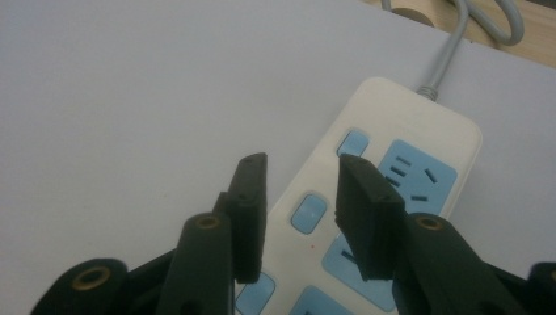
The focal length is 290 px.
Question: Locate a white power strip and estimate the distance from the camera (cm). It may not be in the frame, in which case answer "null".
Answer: (394, 163), 14.1 centimetres

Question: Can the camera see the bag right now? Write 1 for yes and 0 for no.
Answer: 0

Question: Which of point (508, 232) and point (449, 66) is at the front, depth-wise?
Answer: Point (508, 232)

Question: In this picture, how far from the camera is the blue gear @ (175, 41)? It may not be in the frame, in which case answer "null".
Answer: null

